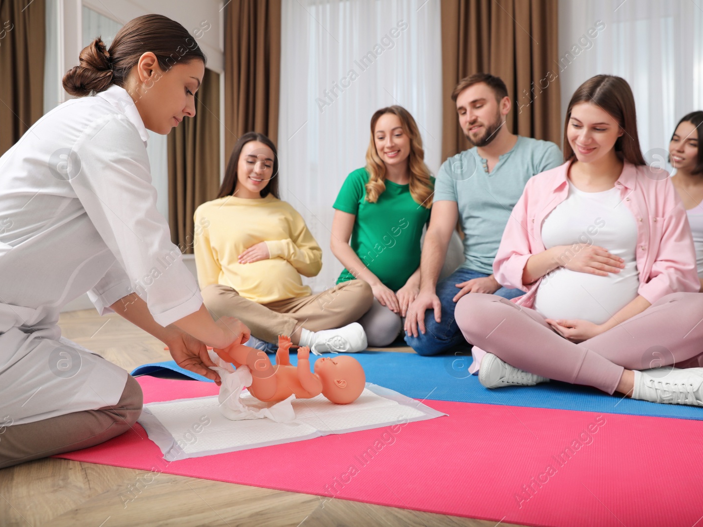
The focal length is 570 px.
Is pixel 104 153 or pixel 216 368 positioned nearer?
pixel 104 153

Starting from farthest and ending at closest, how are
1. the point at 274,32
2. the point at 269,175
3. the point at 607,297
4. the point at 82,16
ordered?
the point at 274,32 → the point at 82,16 → the point at 269,175 → the point at 607,297

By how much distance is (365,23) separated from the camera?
13.9 ft

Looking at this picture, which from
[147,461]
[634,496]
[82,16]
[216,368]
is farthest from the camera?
[82,16]

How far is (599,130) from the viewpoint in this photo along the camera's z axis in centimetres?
161

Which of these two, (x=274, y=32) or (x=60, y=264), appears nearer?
(x=60, y=264)

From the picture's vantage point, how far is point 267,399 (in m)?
1.28

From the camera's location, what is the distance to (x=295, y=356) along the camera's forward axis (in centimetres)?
222

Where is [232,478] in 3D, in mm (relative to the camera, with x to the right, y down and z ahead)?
(-190, 346, 920)

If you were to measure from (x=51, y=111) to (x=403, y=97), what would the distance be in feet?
11.0

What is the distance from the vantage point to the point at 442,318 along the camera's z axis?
2.07 m

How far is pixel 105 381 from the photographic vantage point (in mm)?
1080

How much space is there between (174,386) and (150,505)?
0.77 meters

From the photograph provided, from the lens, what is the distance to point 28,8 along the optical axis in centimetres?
296

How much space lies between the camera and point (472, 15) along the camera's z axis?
3.82m

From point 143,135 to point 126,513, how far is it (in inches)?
25.4

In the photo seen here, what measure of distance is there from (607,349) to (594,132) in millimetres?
617

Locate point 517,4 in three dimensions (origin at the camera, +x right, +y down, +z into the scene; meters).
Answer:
(1.10, -1.71, 3.75)

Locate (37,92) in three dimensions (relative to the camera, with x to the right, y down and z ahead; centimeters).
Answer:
(-164, -89, 301)

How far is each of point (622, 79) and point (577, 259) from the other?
53 cm

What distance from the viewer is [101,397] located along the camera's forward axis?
41.7 inches

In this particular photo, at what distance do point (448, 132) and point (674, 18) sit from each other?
5.05 ft

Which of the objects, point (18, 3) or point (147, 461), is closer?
point (147, 461)
